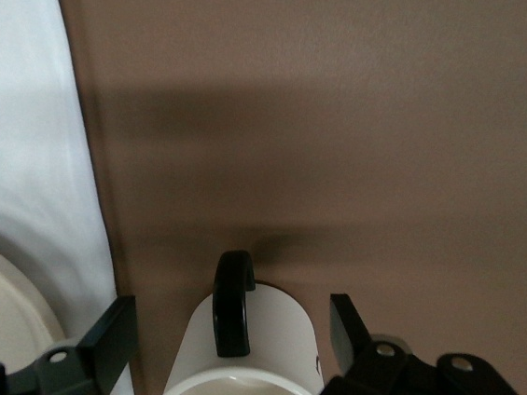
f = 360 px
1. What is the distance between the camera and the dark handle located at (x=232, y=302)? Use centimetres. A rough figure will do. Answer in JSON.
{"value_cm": 17}
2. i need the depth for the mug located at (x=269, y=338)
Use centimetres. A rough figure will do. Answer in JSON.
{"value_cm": 19}
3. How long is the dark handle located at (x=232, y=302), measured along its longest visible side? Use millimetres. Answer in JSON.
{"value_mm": 54}
